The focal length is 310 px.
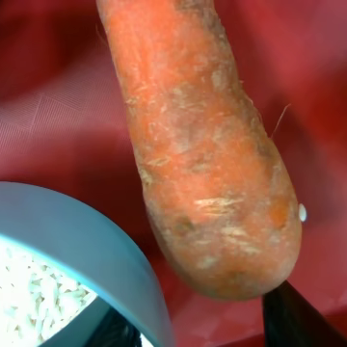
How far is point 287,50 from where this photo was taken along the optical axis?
8.9 centimetres

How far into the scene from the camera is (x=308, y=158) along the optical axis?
3.89 inches

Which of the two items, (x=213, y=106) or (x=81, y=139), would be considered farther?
(x=81, y=139)

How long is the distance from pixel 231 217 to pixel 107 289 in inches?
1.17

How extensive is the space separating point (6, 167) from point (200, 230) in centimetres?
7.2

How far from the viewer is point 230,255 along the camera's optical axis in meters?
0.07

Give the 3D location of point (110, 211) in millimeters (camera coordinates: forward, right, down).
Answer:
(108, -21, 13)

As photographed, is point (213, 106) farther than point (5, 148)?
No

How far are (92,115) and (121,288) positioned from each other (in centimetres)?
5.3

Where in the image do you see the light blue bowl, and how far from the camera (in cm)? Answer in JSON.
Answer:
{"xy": [92, 242], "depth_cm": 8.1}

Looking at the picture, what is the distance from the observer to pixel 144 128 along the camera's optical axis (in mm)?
67

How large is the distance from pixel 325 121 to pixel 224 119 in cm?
4.9

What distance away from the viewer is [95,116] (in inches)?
3.87

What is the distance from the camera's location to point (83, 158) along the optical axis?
10.3 cm

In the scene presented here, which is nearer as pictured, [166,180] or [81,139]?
[166,180]

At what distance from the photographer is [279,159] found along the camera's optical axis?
0.07 meters

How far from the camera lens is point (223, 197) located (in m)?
0.06

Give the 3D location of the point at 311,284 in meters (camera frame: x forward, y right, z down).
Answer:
(0.114, 0.053, 0.042)
